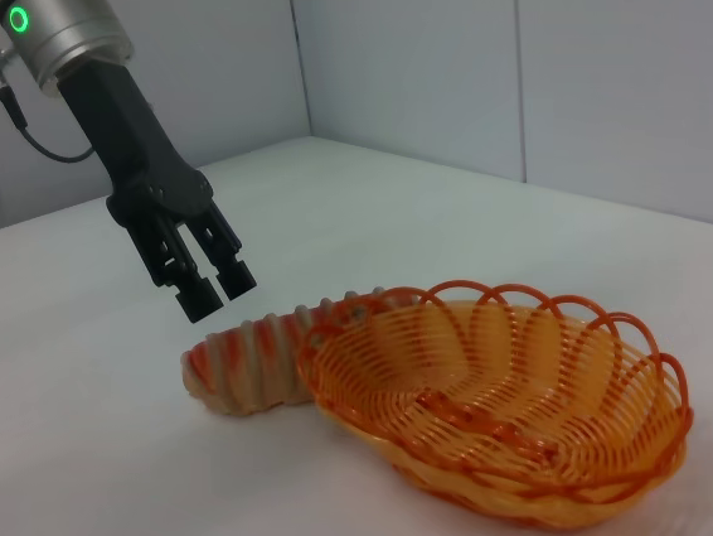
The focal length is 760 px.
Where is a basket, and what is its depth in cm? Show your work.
Location: (519, 413)
Edges: (299, 354), (684, 440)
Apparent size = √((684 - 299)² + (440 - 354)²) = 394 px
Physical size ≈ 18.4 cm
Depth = focal length × physical size / apparent size = 760 × 18.4 / 394 = 35.5 cm
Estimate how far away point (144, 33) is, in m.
0.932
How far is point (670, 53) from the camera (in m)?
0.545
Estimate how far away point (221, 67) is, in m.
0.987
